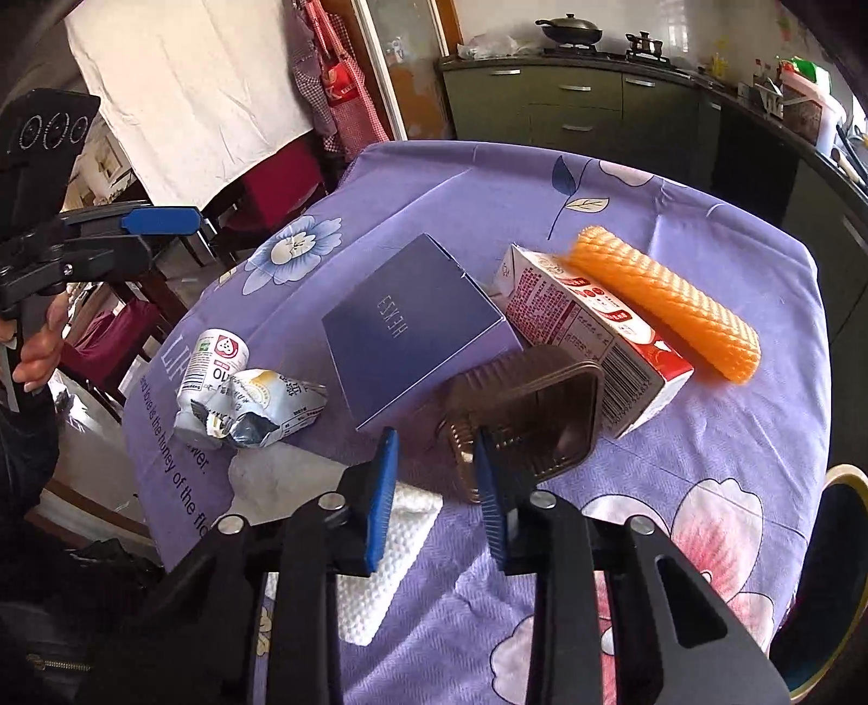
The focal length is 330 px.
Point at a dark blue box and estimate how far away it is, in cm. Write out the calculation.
Pixel: (417, 324)
Endpoints: (338, 375), (478, 287)
Apparent size = √((478 - 338)² + (375 - 287)²) = 165 px
Physical size ≈ 7.4 cm
Distance = focal length · physical size / apparent size = 330 · 7.4 / 165 = 14.8 cm
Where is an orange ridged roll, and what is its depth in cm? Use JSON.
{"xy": [709, 326], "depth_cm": 14.1}
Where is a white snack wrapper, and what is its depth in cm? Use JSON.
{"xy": [257, 407], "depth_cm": 15.8}
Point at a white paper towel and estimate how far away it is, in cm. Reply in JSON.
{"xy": [272, 480], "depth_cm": 15.6}
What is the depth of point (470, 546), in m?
0.138
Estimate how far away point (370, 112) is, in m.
0.948
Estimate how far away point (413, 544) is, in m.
0.138
